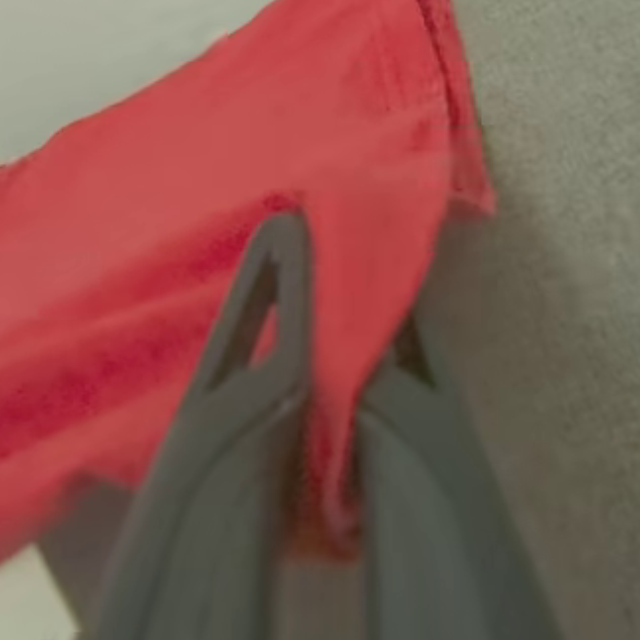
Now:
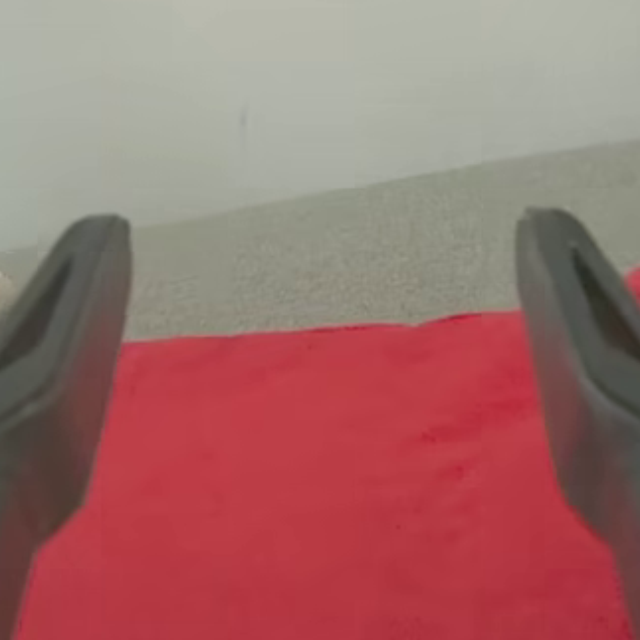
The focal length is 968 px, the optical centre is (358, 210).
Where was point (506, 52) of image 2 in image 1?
out of view
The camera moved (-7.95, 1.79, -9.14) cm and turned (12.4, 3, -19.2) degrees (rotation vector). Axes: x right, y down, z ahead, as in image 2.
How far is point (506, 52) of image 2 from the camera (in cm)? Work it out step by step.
Same point in image 1: out of view, so can't triangulate
Depth by eye ~ 60.7 cm
